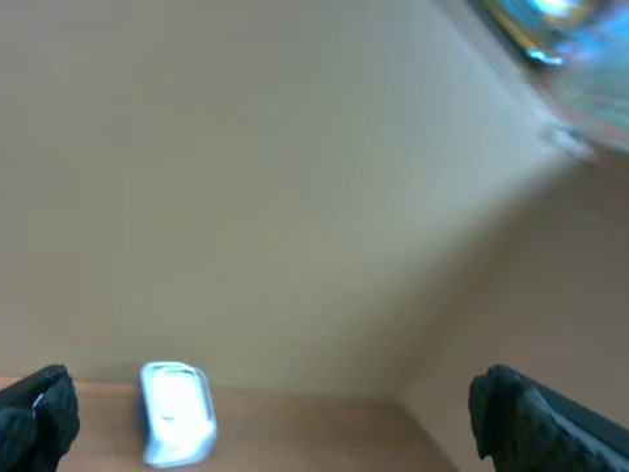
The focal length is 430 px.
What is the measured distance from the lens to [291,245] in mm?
684

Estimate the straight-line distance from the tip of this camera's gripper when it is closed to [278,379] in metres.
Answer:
0.79

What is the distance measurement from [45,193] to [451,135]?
60.7cm

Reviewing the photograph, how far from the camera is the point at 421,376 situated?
1078 millimetres

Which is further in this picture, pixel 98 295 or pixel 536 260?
pixel 536 260

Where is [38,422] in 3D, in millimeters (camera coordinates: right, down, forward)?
(-53, 36, 77)

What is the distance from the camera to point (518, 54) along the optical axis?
27.85 inches

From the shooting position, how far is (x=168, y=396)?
0.60 metres

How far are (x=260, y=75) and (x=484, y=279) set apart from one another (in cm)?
70.6

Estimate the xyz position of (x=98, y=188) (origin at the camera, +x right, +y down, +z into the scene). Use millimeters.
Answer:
(-264, -59, 501)

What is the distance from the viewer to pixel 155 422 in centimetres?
57.9

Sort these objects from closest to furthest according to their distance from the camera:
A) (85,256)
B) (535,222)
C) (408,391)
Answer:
(85,256), (535,222), (408,391)

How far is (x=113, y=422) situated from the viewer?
0.60 m

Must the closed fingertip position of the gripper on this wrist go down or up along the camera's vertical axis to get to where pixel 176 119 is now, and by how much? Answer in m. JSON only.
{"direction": "up", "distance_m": 0.175}

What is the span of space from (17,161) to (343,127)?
41.8 cm

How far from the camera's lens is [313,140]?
0.61 meters

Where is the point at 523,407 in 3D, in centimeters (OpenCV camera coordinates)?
(4.0, 3.3, 8.4)

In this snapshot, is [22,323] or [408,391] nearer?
[22,323]

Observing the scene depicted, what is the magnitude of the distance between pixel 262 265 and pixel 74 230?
0.28 meters

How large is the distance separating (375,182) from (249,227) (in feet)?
0.72

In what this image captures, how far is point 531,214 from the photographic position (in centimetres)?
93.9

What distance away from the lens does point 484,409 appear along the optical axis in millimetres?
99

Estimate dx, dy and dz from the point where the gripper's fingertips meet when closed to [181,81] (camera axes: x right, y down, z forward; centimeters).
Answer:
(-14.8, -21.4, 39.2)

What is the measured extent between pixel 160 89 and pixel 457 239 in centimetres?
62.9

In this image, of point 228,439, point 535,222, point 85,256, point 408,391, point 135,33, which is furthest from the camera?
point 408,391

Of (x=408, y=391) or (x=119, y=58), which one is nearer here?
(x=119, y=58)

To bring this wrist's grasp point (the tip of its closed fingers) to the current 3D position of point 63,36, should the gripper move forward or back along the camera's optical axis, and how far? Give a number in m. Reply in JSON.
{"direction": "forward", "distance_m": 0.317}
